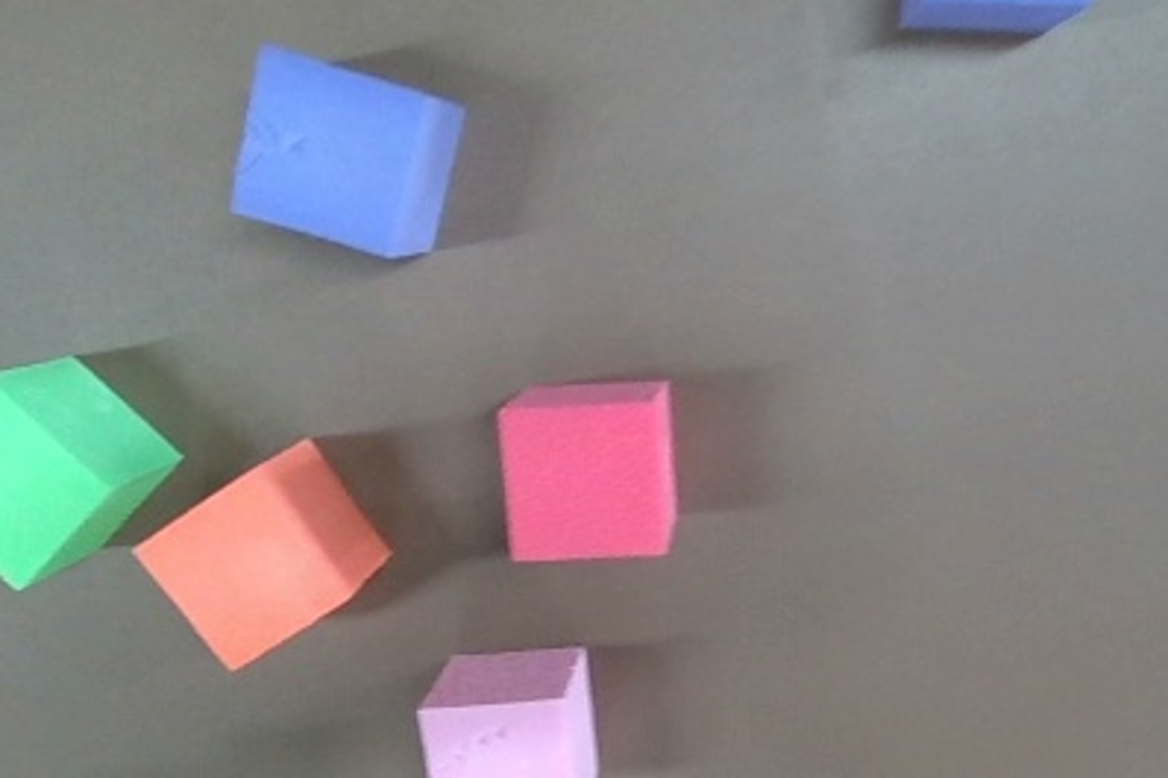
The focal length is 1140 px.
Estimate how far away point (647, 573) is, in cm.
50.6
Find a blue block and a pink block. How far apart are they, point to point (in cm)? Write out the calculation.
Blue block: at (350, 157), depth ≈ 40.3 cm
Pink block: at (585, 444), depth ≈ 42.9 cm
Gap in the image plane ≈ 12.9 cm
Depth gap = 42.9 − 40.3 = 2.6 cm
Total distance = √(gap in the image plane² + depth gap²) = √(12.9² + 2.6²) = 13.2 cm
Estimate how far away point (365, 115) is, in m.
0.399
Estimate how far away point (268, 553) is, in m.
0.441
